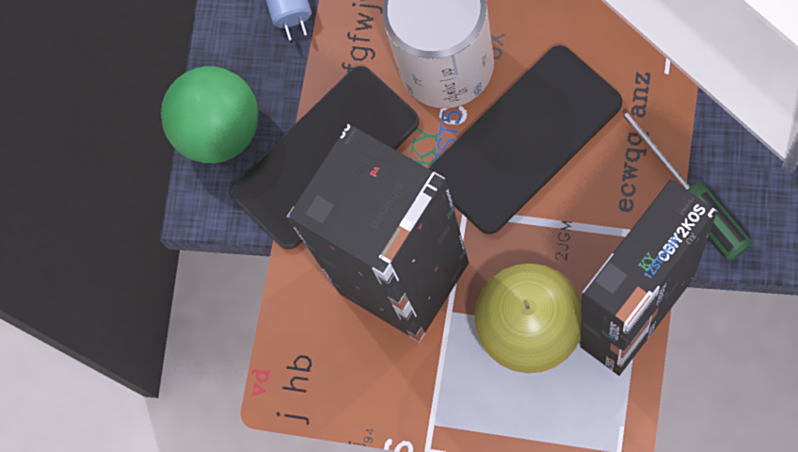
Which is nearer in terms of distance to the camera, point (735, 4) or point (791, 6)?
point (791, 6)

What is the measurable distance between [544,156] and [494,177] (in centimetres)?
4.1

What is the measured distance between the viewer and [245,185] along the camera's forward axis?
1116mm

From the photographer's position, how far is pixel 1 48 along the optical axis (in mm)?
1398

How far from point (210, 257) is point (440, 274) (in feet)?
3.470

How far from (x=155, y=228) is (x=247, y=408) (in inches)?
34.68

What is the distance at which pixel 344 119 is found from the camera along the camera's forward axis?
1.121 metres

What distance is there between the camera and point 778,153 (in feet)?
3.531

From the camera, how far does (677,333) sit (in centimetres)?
193.1

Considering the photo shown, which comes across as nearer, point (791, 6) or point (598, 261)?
point (791, 6)

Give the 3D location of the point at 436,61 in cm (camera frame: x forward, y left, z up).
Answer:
(102.6, -2.6, 11.6)

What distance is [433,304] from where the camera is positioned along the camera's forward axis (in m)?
1.048

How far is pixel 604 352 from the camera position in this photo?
3.313 ft

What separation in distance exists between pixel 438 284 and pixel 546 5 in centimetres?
25.4

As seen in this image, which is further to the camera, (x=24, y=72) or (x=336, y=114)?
(x=24, y=72)

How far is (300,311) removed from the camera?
1093 millimetres

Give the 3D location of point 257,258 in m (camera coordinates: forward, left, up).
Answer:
(2.025, 0.197, -0.045)
